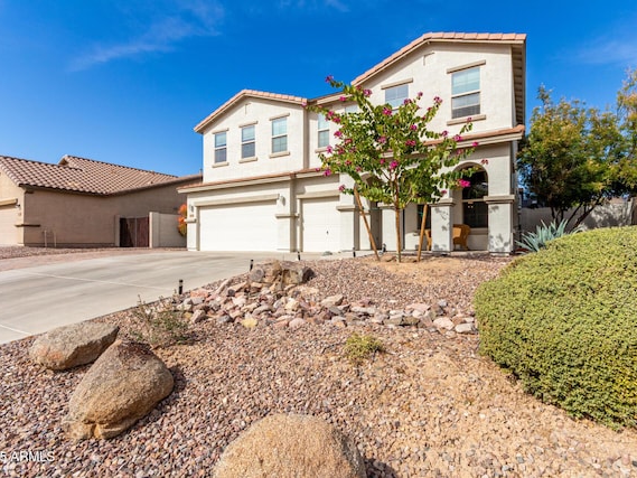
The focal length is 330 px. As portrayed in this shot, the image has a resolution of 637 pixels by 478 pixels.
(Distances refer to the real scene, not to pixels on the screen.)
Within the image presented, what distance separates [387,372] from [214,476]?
184 cm

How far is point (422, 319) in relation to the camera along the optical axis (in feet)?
14.7

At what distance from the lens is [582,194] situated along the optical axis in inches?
470

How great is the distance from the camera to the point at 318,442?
6.35ft

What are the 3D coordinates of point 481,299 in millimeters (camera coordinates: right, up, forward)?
(1747, -644, 3458)

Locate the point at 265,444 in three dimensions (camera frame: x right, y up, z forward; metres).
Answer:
(-0.30, -1.18, 1.92)

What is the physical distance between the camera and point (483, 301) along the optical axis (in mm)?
3408

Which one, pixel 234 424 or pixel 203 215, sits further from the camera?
pixel 203 215

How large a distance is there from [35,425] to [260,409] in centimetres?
194

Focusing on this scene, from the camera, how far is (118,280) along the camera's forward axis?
815cm

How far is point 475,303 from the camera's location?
3.53 meters

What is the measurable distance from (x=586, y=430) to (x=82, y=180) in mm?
24457

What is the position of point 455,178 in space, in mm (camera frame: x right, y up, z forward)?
(3091, 1362, 7342)

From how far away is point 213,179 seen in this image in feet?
55.5

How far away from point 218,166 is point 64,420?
1497 centimetres

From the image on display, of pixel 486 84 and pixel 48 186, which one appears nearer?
pixel 486 84

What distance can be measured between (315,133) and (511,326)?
1239 cm

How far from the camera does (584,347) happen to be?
7.81ft

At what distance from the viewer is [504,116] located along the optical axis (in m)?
9.92

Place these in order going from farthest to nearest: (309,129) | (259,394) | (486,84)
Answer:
(309,129) > (486,84) > (259,394)

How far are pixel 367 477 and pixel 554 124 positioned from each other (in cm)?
1424

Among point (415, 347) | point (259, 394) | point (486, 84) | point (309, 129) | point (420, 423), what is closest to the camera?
point (420, 423)

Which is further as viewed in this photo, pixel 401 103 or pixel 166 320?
pixel 401 103
